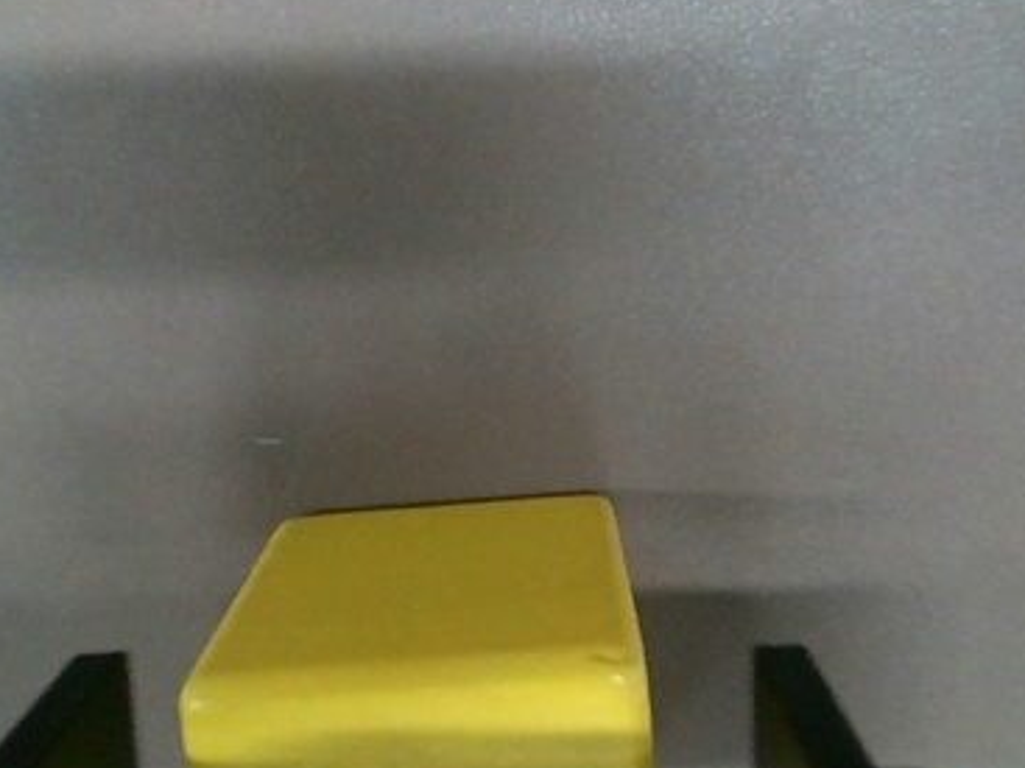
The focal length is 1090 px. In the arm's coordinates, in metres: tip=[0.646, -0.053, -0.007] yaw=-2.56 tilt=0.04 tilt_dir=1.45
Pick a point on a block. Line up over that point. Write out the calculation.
Block: pixel (431, 721)
Spot straight below the gripper: (444, 671)
Offset right in the image ≈ 0.002 m
Offset up in the image ≈ 0.020 m (measured parallel to the ground, though from here the point appears below the landing spot)
Image right, in the arm's axes = (cos(yaw), sin(yaw)) = (cos(-2.56), sin(-2.56)) = (-0.836, -0.549)
Image up, in the arm's axes = (-sin(yaw), cos(yaw)) = (0.549, -0.836)
Move = offset right × image right + offset up × image up = 0.002 × (-0.836, -0.549) + 0.020 × (0.549, -0.836) = (0.009, -0.018) m
Target = tip + move = (0.646, -0.053) + (0.009, -0.018) = (0.655, -0.071) m
Length of the move = √(0.009² + (-0.018)²) = 0.02012 m
Lined up before the move (within 0.02 m)? 0.02012 ≥ 0.02, so no
